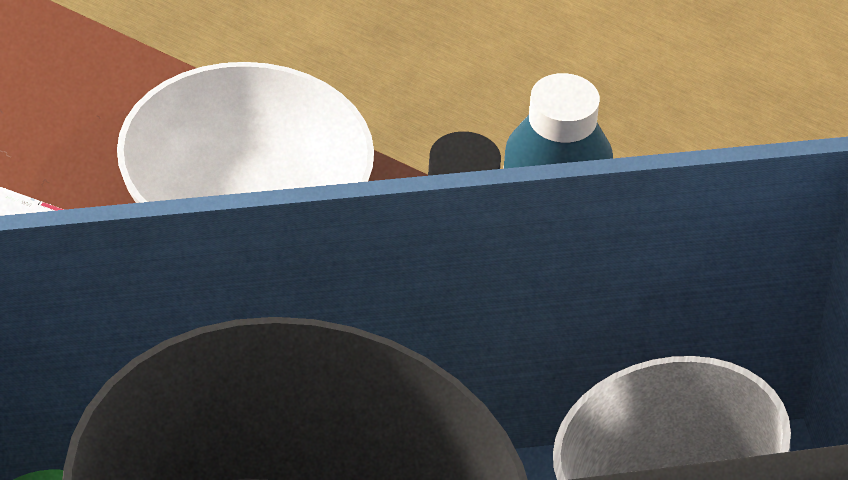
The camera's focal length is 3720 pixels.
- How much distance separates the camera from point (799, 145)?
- 1.53 meters.
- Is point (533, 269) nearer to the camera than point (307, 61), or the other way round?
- Point (533, 269) is closer.
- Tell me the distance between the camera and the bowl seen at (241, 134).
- Its depth is about 1.75 meters.
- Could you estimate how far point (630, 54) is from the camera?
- It's 2.76 meters away.
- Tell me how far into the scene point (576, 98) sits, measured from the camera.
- 1.62 meters, roughly.
